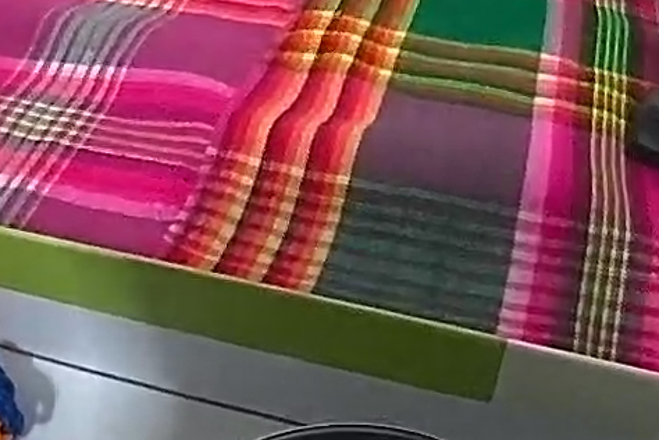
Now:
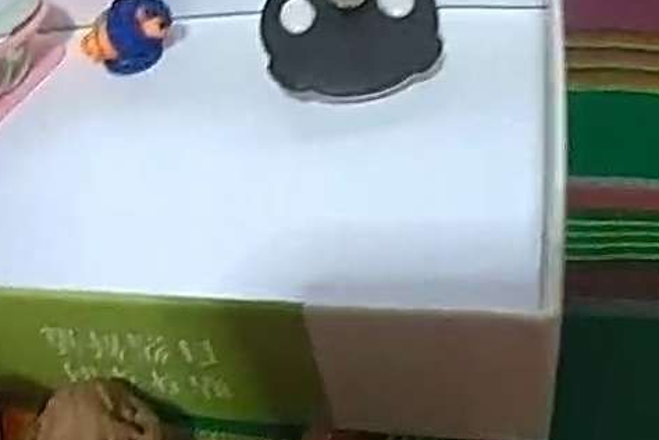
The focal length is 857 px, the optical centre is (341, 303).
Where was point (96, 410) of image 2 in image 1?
out of view
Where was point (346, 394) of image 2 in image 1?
out of view
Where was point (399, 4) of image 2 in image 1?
out of view
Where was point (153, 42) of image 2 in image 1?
out of view
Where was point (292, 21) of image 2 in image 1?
out of view
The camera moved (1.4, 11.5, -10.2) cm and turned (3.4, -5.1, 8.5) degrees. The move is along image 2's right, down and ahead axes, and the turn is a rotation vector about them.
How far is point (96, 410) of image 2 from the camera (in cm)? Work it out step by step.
Match in image 1: out of view, so can't triangulate
Estimated depth ≈ 13.2 cm
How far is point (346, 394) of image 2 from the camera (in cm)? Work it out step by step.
Match in image 1: out of view, so can't triangulate
Estimated depth ≈ 14.3 cm
